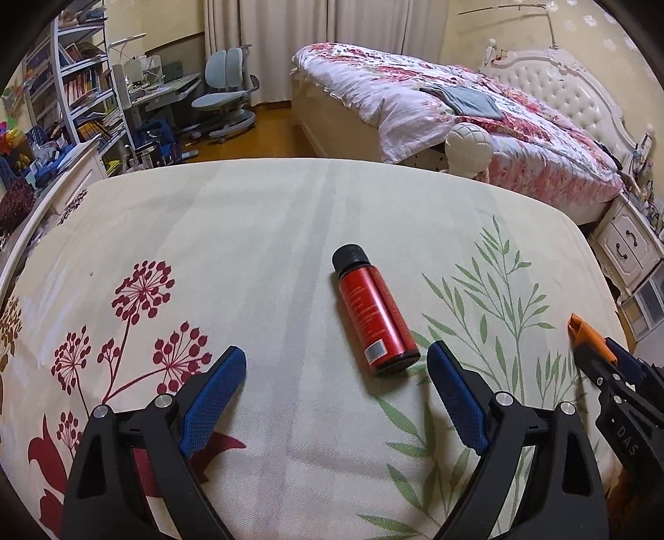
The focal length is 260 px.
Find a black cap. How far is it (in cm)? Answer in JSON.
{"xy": [349, 256], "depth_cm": 13.7}
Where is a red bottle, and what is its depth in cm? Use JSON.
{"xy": [390, 349], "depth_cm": 10.4}
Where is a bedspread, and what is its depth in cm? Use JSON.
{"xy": [167, 267], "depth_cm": 15.2}
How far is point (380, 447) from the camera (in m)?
0.095
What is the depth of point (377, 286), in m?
0.124
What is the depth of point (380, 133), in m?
0.467
